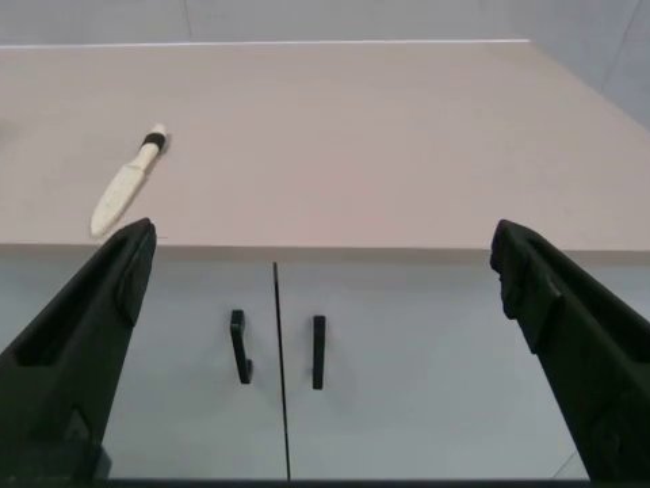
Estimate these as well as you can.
What's the spatial distance between pixel (x=45, y=235) and pixel (x=67, y=113)?
1) 54 millimetres
2) 252 millimetres
3) 25 millimetres
4) 117 millimetres
Answer:
2)
Work out how far pixel (x=627, y=75) is from the camera's viewpoint.
1) 811 millimetres
2) 492 millimetres
Answer:
1)
is pixel (x=67, y=113) behind pixel (x=45, y=235) depth-wise
1) No
2) Yes
Answer:
2)
From the camera, how far is pixel (x=408, y=94)?
1) 991 millimetres
2) 586 millimetres
Answer:
2)
What is the depth value of pixel (x=179, y=19)?
1) 1289 millimetres
2) 700 millimetres
Answer:
2)
